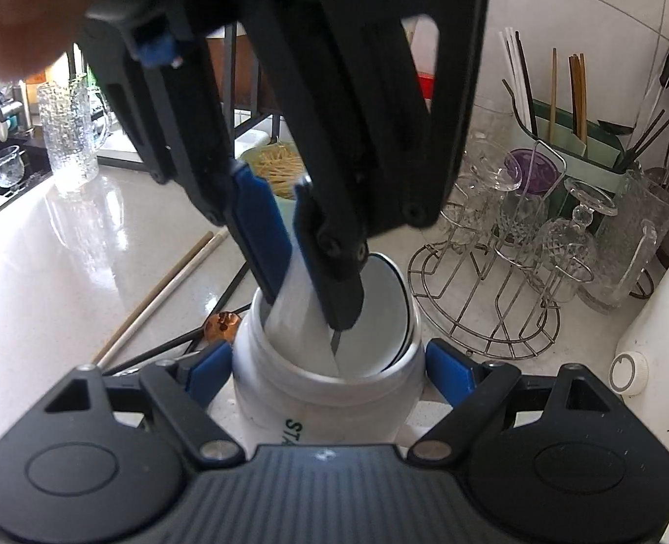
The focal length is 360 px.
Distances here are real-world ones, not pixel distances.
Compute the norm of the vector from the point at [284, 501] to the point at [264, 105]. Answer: 474 mm or so.
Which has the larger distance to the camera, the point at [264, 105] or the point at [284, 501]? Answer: The point at [264, 105] is further.
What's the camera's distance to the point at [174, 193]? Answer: Roughly 417 mm.
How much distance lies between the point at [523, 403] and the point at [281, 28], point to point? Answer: Just about 100 mm.
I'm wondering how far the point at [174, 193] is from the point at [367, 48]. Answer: Just about 418 mm.
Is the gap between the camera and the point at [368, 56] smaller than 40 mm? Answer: no
